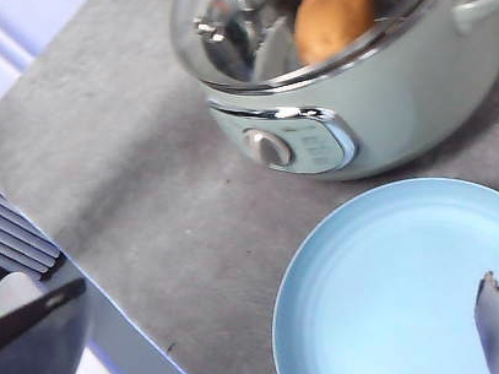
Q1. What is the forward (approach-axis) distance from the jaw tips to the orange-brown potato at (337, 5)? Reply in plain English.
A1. Around 326 millimeters forward.

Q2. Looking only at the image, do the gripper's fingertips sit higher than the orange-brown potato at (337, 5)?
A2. No.

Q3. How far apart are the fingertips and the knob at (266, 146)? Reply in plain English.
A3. 271 millimeters, roughly.

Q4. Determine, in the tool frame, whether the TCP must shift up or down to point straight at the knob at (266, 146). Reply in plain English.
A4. You'd move down.

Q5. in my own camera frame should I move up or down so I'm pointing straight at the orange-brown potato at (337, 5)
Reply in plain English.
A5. The answer is up.

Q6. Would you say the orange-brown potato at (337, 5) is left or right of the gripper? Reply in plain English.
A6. My answer: right.

